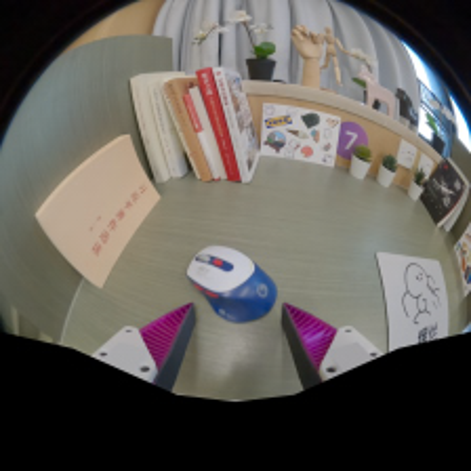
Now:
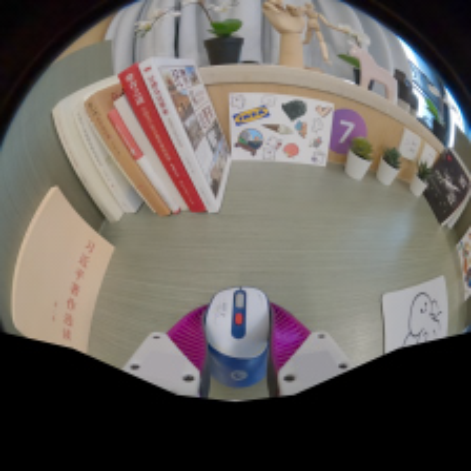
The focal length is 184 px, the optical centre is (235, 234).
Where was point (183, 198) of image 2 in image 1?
[225, 168]
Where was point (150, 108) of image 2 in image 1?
[215, 99]
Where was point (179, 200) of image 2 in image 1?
[221, 170]
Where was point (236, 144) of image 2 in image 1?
[265, 142]
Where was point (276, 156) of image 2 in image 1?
[295, 155]
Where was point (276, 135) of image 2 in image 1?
[296, 138]
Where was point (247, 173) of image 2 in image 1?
[271, 164]
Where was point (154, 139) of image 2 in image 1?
[214, 120]
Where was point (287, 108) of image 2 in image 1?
[305, 118]
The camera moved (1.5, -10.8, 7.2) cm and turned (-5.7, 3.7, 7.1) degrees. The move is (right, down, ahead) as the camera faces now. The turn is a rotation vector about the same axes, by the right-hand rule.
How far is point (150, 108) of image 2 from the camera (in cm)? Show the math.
In image 1: (215, 99)
Lens distortion: too large to triangulate
Depth by eye ≈ 14.8 cm
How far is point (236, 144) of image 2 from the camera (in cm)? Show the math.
In image 1: (265, 142)
Lens distortion: too large to triangulate
Depth by eye ≈ 34.5 cm
